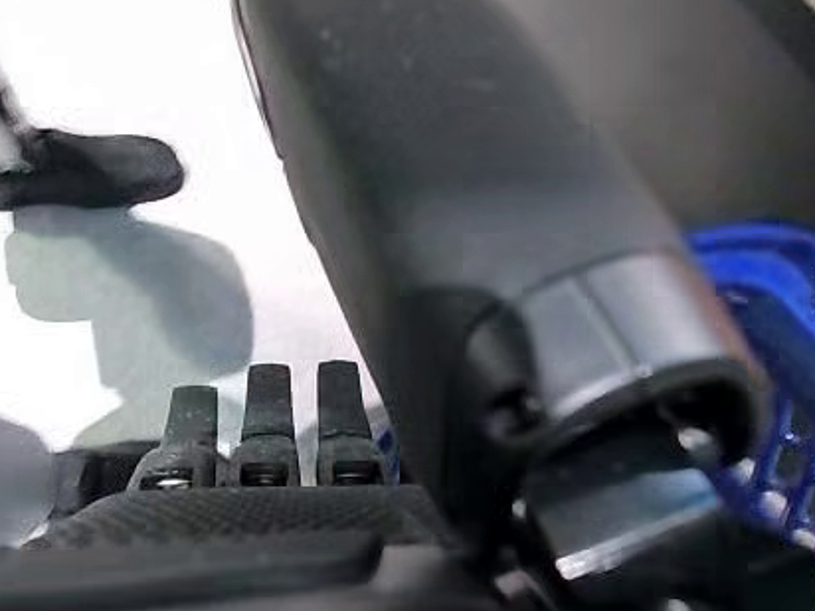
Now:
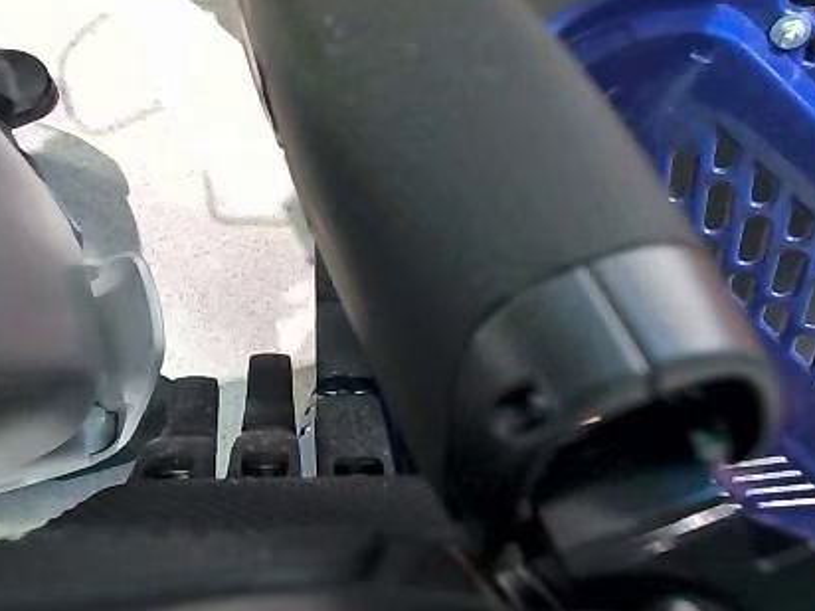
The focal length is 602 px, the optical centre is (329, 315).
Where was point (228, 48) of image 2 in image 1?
hidden
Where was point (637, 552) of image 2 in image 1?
on the gripper
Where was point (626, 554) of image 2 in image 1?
on the gripper
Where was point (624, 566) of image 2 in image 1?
on the gripper
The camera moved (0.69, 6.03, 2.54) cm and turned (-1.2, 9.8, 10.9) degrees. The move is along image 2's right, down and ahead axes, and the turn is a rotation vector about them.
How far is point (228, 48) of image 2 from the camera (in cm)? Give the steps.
Same point in image 1: hidden, so can't triangulate
Depth by eye ≈ 54.1 cm
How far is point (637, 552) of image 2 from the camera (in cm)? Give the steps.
Same point in image 1: it moves with the camera, so can't triangulate
Depth by eye ≈ 4.9 cm
